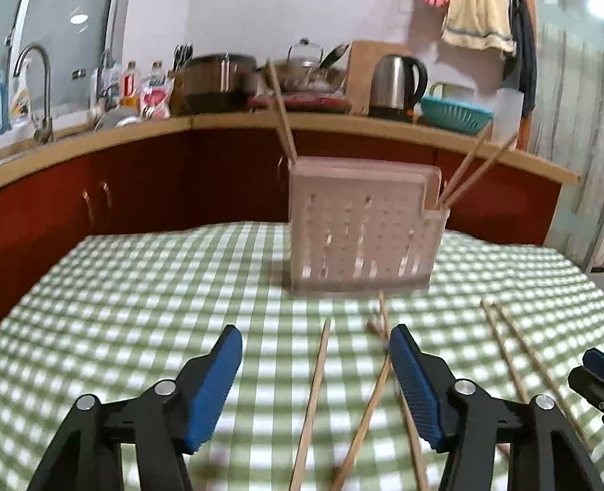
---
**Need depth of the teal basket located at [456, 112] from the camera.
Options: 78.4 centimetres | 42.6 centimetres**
78.4 centimetres

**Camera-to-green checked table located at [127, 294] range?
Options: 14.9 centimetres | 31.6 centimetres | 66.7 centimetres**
31.6 centimetres

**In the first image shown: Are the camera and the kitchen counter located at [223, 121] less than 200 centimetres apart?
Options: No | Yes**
Yes

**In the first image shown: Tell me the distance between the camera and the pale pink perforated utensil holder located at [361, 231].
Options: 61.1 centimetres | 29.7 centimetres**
29.7 centimetres

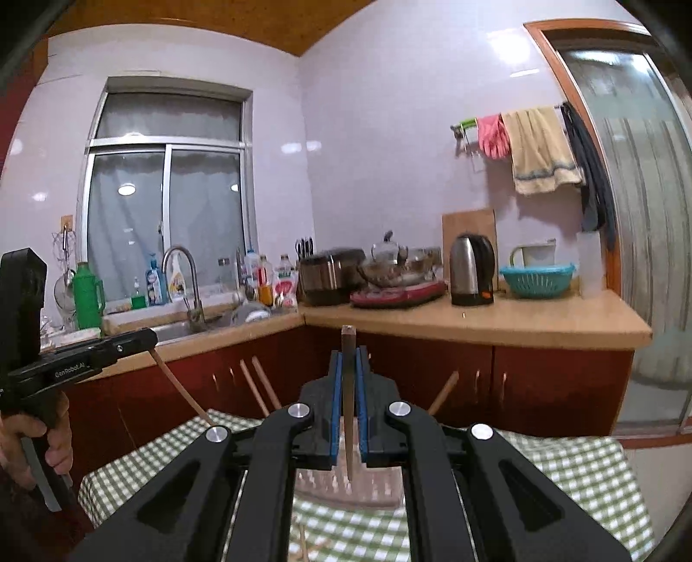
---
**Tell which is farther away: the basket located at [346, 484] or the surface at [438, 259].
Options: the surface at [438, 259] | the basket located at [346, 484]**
the surface at [438, 259]

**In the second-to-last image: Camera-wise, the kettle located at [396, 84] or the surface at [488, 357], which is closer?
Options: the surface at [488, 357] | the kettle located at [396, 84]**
the surface at [488, 357]

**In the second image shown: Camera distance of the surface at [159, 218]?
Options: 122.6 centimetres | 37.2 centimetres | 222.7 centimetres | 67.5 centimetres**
122.6 centimetres

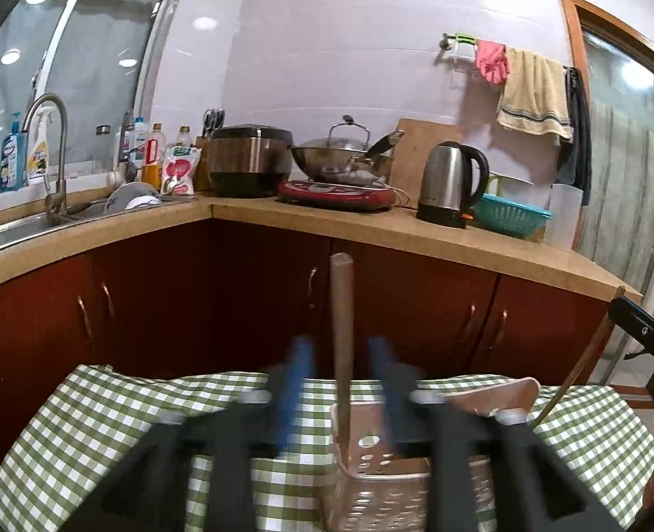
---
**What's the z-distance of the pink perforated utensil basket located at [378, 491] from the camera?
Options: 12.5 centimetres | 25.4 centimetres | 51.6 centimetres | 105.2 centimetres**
12.5 centimetres

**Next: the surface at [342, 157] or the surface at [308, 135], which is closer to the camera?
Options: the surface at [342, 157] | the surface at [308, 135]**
the surface at [342, 157]

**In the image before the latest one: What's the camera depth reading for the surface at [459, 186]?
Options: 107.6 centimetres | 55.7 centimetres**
107.6 centimetres

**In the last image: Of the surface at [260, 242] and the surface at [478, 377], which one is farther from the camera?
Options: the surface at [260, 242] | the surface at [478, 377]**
the surface at [260, 242]

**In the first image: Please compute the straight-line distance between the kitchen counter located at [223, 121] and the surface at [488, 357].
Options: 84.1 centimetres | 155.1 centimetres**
84.1 centimetres

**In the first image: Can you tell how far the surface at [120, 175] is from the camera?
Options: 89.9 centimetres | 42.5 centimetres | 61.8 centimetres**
61.8 centimetres

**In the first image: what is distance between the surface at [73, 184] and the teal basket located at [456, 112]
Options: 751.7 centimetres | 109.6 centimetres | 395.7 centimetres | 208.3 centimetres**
109.6 centimetres

